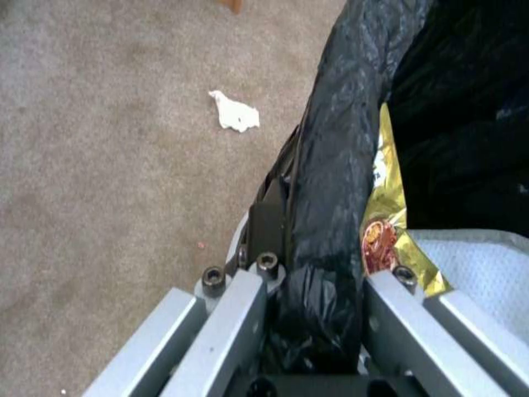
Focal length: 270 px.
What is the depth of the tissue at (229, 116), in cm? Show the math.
Actual size ~ 6.7 cm
Edge pixels: (224, 128), (237, 101)
Size in pixels = sqrt((237 - 224)**2 + (128 - 101)**2) = 30 px
Depth = focal length * actual size / size in pixels = 270 * 6.7 / 30 = 60.3 cm
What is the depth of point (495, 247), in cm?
20.4
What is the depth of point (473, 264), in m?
0.21
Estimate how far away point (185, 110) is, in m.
0.60
